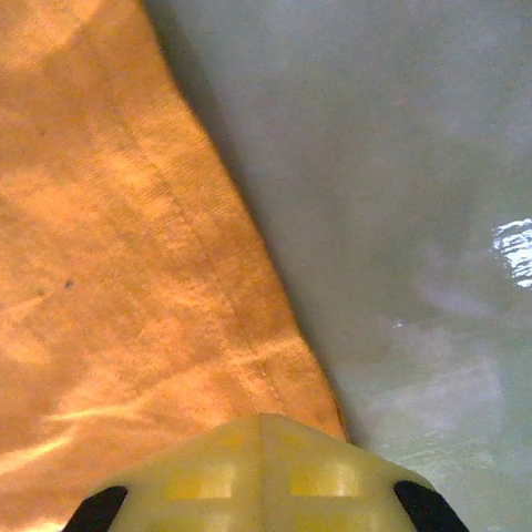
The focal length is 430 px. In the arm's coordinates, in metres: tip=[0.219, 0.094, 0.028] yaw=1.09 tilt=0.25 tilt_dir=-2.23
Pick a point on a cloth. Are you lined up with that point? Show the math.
Cloth: pixel (91, 309)
Going straight down, the gripper lands at: (275, 386)
Offset right in the image ~ -0.049 m
Offset up in the image ~ 0.017 m
Image right, in the arm's axes = (cos(yaw), sin(yaw)) = (cos(1.09), sin(1.09)) = (0.462, 0.887)
Image up, in the arm's axes = (-sin(yaw), cos(yaw)) = (-0.887, 0.462)
Move = offset right * image right + offset up * image up = -0.049 * (0.462, 0.887) + 0.017 * (-0.887, 0.462) = (-0.038, -0.036) m
New position = tip + move = (0.219, 0.094) + (-0.038, -0.036) = (0.181, 0.058) m
Length of the move = sqrt((-0.038)**2 + (-0.036)**2) = 0.052 m
Lined up (within 0.02 m)? 0.052 >= 0.02, so no
